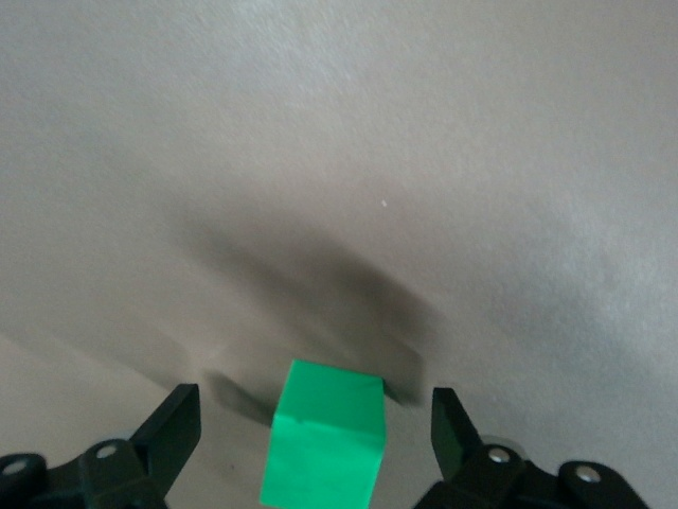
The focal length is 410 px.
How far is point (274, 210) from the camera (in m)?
0.133
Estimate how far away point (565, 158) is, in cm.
12.4
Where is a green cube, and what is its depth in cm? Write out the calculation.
Pixel: (328, 437)
Edge pixels: (272, 430), (382, 452)
Span in the image = sqrt((382 - 272)^2 + (452 - 430)^2) = 112 px
True span: about 3.2 cm
Depth = focal length * true span / span in the image = 410 * 3.2 / 112 = 11.7 cm
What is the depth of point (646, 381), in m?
0.140
